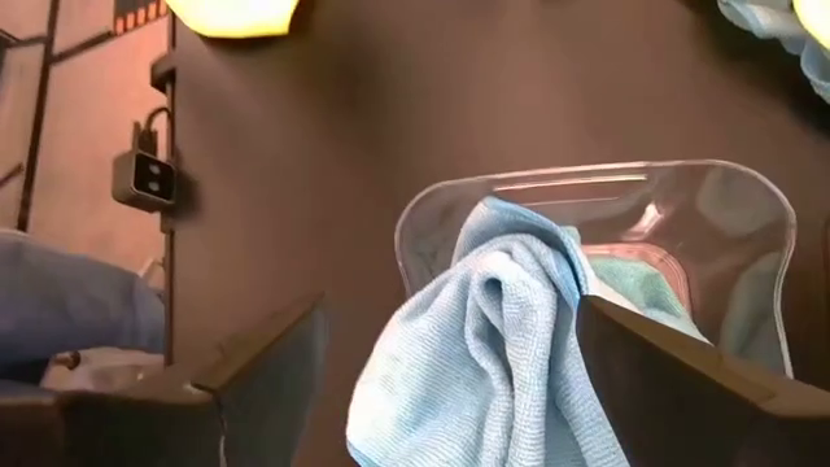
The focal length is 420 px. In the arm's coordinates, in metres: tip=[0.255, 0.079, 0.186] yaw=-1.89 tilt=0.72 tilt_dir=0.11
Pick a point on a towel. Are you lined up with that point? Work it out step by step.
Towel: pixel (474, 396)
Where the gripper would land if lowered straight down: (500, 325)
Error right in the image ~ -0.017 m
Error up in the image ~ -0.030 m
Image right, in the arm's axes = (cos(yaw), sin(yaw)) = (cos(-1.89), sin(-1.89)) = (-0.314, -0.949)
Image up, in the arm's axes = (-sin(yaw), cos(yaw)) = (0.949, -0.314)
Move = error right * image right + error up * image up = -0.017 * (-0.314, -0.949) + (-0.030) * (0.949, -0.314) = (-0.023, 0.026) m
Target = tip + move = (0.255, 0.079) + (-0.023, 0.026) = (0.232, 0.105) m
Distance to move = sqrt((-0.023)**2 + 0.026**2) = 0.035 m
Lined up (within 0.02 m)? 0.035 >= 0.02, so no
